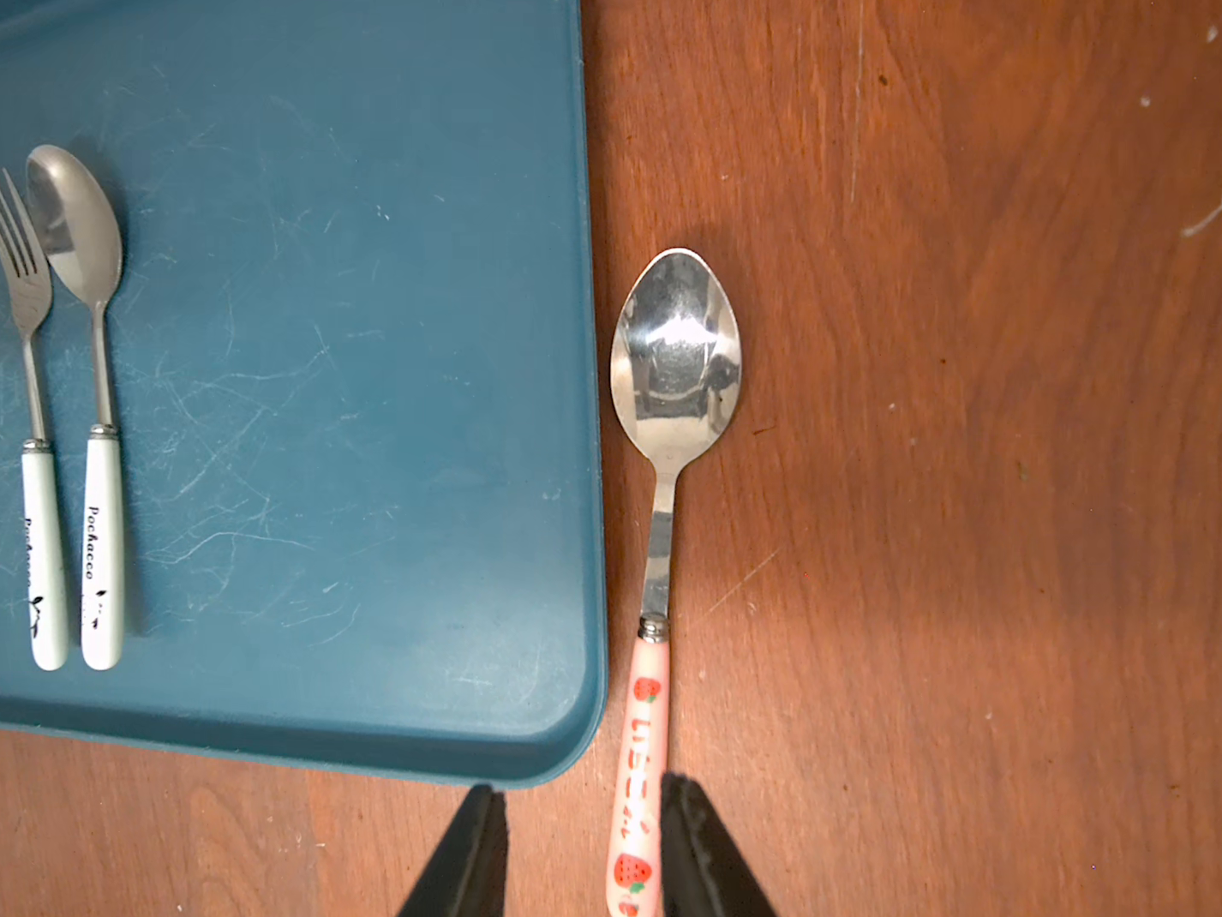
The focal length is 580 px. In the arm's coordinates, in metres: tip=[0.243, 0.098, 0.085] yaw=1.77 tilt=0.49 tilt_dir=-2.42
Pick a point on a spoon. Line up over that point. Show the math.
Spoon: pixel (676, 351)
Where the gripper would land: (654, 682)
Error right in the image ≈ 0.006 m
Error up in the image ≈ 0.081 m
Image right, in the arm's axes = (cos(yaw), sin(yaw)) = (cos(1.77), sin(1.77)) = (-0.198, 0.980)
Image up, in the arm's axes = (-sin(yaw), cos(yaw)) = (-0.980, -0.198)
Move = error right × image right + error up × image up = 0.006 × (-0.198, 0.980) + 0.081 × (-0.980, -0.198) = (-0.081, -0.010) m
Goal = tip + move = (0.243, 0.098) + (-0.081, -0.010) = (0.162, 0.088) m
Distance to move = √((-0.081)² + (-0.010)²) = 0.082 m
Lined up before moving (within 0.02 m)? 0.082 ≥ 0.02, so no
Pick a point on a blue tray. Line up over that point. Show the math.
Blue tray: pixel (333, 147)
Where the gripper would land: (654, 682)
Error right in the image ≈ -0.105 m
Error up in the image ≈ 0.149 m
Image right, in the arm's axes = (cos(yaw), sin(yaw)) = (cos(1.77), sin(1.77)) = (-0.198, 0.980)
Image up, in the arm's axes = (-sin(yaw), cos(yaw)) = (-0.980, -0.198)
Move = error right × image right + error up × image up = -0.105 × (-0.198, 0.980) + 0.149 × (-0.980, -0.198) = (-0.125, -0.132) m
Goal = tip + move = (0.243, 0.098) + (-0.125, -0.132) = (0.118, -0.034) m
Distance to move = √((-0.125)² + (-0.132)²) = 0.182 m
Lined up before moving (within 0.02 m)? 0.182 ≥ 0.02, so no
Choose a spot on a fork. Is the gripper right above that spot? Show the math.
Fork: pixel (8, 218)
Where the gripper would land: (654, 682)
Error right in the image ≈ -0.254 m
Error up in the image ≈ 0.143 m
Image right, in the arm's axes = (cos(yaw), sin(yaw)) = (cos(1.77), sin(1.77)) = (-0.198, 0.980)
Image up, in the arm's axes = (-sin(yaw), cos(yaw)) = (-0.980, -0.198)
Move = error right × image right + error up × image up = -0.254 × (-0.198, 0.980) + 0.143 × (-0.980, -0.198) = (-0.090, -0.277) m
Goal = tip + move = (0.243, 0.098) + (-0.090, -0.277) = (0.153, -0.179) m
Distance to move = √((-0.090)² + (-0.277)²) = 0.291 m
Lined up (within 0.02 m)? 0.291 ≥ 0.02, so no
